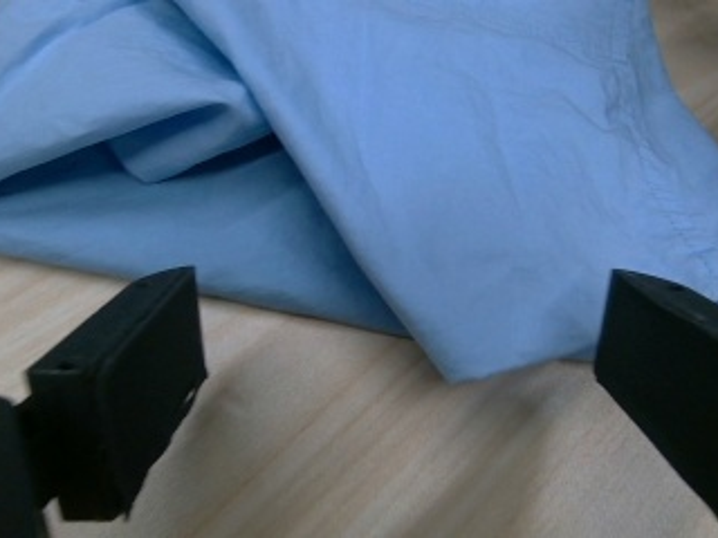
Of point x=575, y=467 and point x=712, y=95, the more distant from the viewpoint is point x=712, y=95.
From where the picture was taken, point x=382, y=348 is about 11.8 centimetres away.
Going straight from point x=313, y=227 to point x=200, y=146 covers 3.5 centimetres.
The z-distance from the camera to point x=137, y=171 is 12.8 centimetres.
